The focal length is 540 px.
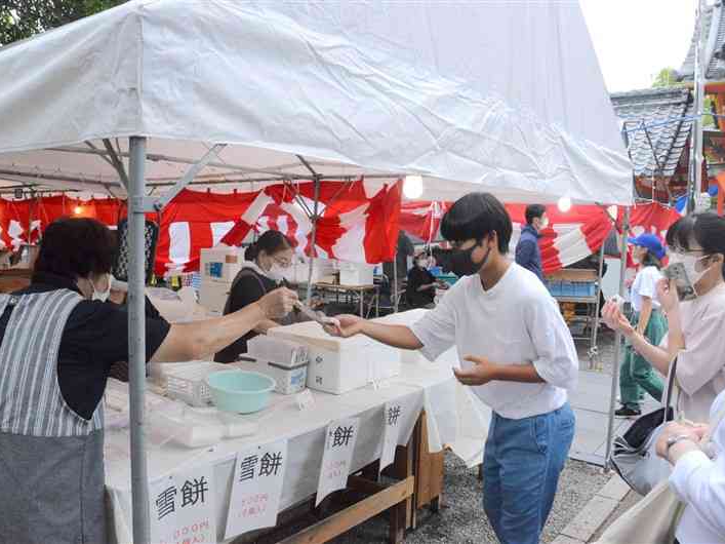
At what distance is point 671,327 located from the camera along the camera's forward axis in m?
2.64

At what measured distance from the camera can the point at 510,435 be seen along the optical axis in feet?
7.37

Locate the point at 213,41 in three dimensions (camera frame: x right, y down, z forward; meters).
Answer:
(-0.46, -0.71, 1.66)

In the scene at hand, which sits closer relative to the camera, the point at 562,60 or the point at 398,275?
the point at 562,60

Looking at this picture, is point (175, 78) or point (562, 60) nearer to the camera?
point (175, 78)

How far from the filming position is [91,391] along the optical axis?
5.36 feet

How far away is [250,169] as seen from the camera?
17.0ft

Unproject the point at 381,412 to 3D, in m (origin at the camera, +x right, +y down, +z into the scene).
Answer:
(0.11, 0.76, 2.93)

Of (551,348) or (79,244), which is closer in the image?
(79,244)

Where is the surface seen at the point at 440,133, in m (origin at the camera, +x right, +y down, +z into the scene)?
(0.36, -0.63, 2.46)

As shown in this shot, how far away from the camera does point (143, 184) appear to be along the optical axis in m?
1.55

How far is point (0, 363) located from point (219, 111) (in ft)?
3.27

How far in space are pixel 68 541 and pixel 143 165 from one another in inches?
46.2

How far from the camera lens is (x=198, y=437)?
2.18 meters

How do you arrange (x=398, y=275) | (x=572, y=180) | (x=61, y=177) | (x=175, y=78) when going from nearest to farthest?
1. (x=175, y=78)
2. (x=572, y=180)
3. (x=61, y=177)
4. (x=398, y=275)

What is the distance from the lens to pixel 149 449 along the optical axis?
2155 mm

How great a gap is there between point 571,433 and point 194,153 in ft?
12.6

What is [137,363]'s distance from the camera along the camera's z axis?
5.19 ft

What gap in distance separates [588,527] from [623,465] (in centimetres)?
149

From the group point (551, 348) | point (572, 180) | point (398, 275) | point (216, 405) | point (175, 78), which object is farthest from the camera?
point (398, 275)

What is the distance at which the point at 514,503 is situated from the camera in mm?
2222

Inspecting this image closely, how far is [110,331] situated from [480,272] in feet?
4.67

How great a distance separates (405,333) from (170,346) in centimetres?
125
